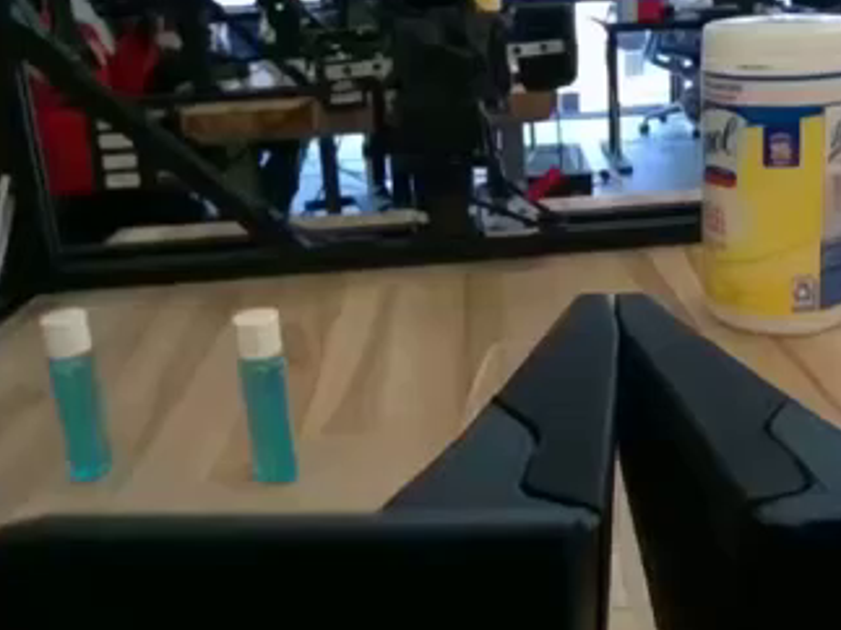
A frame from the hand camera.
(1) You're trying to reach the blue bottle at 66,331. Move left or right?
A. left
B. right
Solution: A
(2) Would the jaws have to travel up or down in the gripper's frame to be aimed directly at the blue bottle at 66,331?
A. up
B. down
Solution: B
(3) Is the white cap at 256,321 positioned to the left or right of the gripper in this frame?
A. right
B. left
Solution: B
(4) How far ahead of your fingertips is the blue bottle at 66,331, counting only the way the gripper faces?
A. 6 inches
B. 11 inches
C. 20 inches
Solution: B
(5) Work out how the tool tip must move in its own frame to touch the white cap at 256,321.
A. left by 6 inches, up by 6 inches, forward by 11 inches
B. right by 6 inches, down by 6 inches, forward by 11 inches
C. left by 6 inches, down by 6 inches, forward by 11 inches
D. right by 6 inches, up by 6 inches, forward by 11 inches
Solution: C
